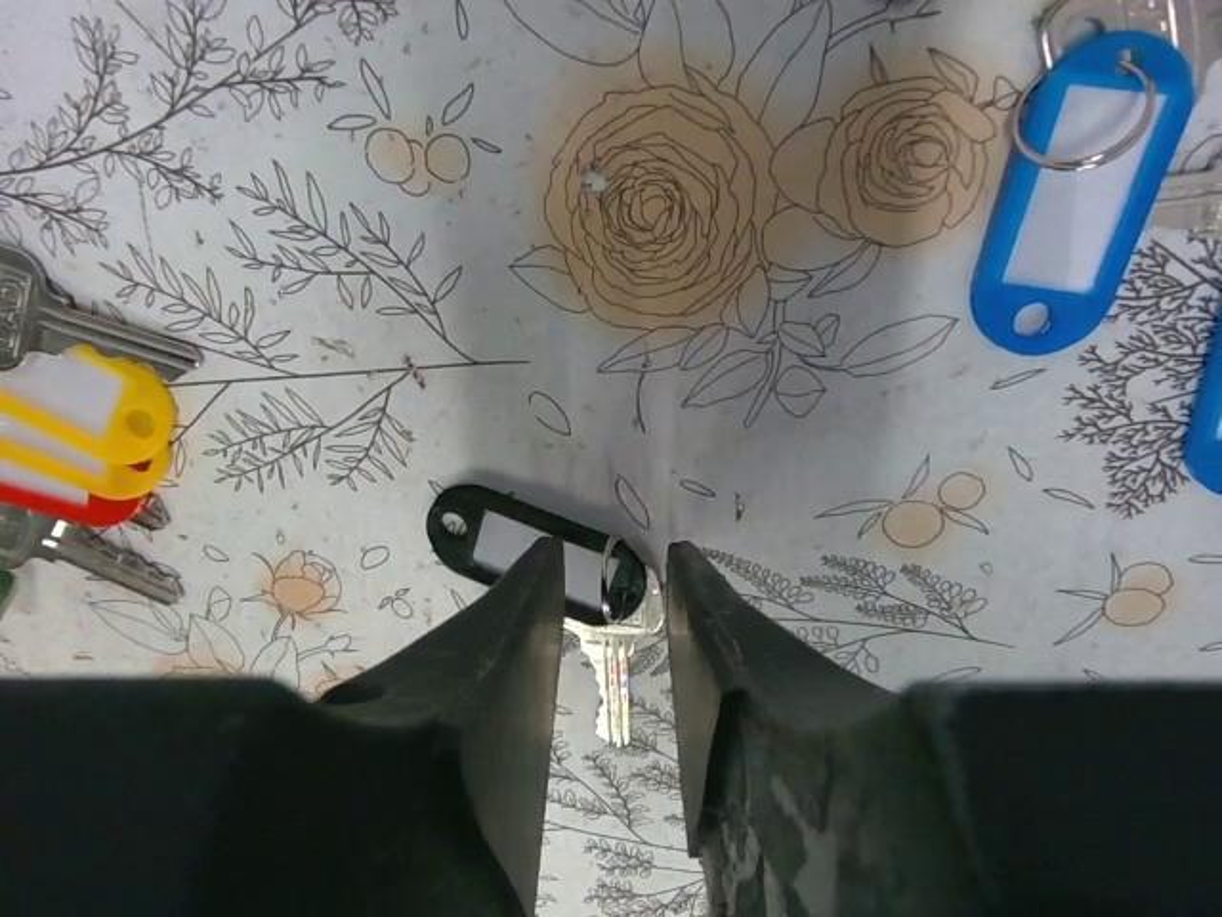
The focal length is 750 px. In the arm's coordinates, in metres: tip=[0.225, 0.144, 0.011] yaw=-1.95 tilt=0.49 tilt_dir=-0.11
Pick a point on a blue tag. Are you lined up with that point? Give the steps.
Blue tag: pixel (1062, 234)
Where the gripper would land: (618, 548)
Error right in the image: about 0.073 m
Error up in the image: about 0.062 m
Image right, in the arm's axes = (cos(yaw), sin(yaw)) = (cos(-1.95), sin(-1.95)) = (-0.370, -0.929)
Image up, in the arm's axes = (-sin(yaw), cos(yaw)) = (0.929, -0.370)
Move = error right * image right + error up * image up = 0.073 * (-0.370, -0.929) + 0.062 * (0.929, -0.370) = (0.031, -0.091) m
Goal = tip + move = (0.225, 0.144) + (0.031, -0.091) = (0.256, 0.053) m
Distance to move = sqrt(0.031^2 + (-0.091)^2) = 0.096 m
Lined up (within 0.02 m)? 0.096 >= 0.02, so no
